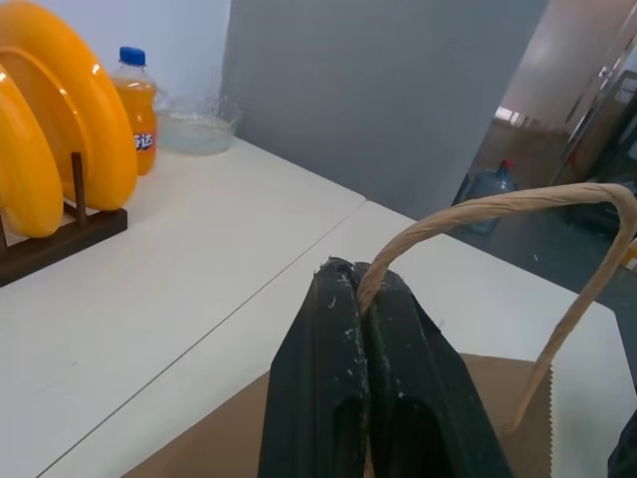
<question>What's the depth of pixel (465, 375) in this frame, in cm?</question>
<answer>approximately 6.3 cm</answer>
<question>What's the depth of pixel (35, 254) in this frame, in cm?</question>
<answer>approximately 33.9 cm</answer>
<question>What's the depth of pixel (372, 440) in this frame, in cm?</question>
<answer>approximately 6.1 cm</answer>
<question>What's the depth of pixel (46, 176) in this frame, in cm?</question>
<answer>approximately 29.3 cm</answer>
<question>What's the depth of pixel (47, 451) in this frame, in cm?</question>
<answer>approximately 23.4 cm</answer>
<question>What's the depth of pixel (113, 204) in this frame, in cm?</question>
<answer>approximately 38.7 cm</answer>
